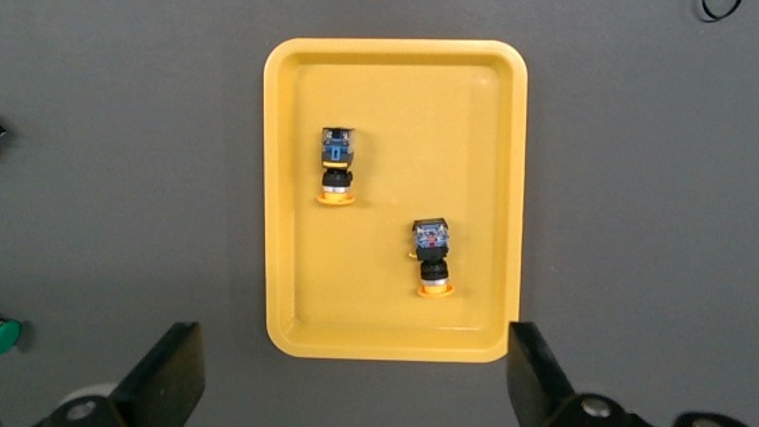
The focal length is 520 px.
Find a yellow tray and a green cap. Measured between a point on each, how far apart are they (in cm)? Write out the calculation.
Yellow tray: at (434, 108), depth ≈ 55.5 cm
Green cap: at (3, 333), depth ≈ 57.9 cm
Difference in the image plane ≈ 54.1 cm
Depth difference = 57.9 - 55.5 = 2.4 cm
Straight-line distance = √(difference in the image plane² + depth difference²) = √(54.1² + 2.4²) = 54.2 cm
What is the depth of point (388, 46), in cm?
52.8
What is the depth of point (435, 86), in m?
0.552
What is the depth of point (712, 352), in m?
0.563
